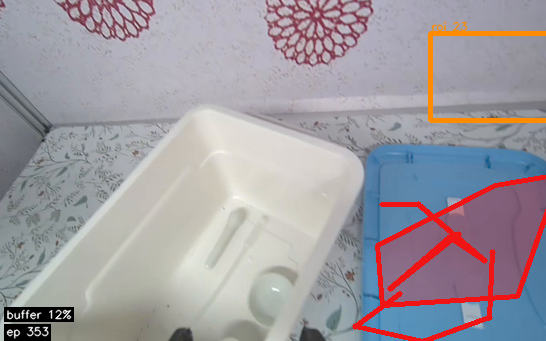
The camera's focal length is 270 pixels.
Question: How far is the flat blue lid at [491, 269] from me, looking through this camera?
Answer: 36 centimeters

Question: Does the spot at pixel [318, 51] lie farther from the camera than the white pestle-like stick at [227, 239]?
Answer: yes

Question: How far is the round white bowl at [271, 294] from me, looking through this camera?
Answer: 36 centimeters

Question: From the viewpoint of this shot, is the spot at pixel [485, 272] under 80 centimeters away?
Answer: yes

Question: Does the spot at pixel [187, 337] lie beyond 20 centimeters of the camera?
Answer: no

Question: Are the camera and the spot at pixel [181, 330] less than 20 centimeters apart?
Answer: yes

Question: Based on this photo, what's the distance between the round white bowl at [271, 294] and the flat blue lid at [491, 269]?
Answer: 28 centimeters

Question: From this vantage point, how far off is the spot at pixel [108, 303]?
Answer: 31 centimeters

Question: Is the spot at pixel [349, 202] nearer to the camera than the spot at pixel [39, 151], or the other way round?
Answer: the spot at pixel [349, 202]

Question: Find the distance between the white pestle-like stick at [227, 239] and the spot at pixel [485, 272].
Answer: 35 centimeters

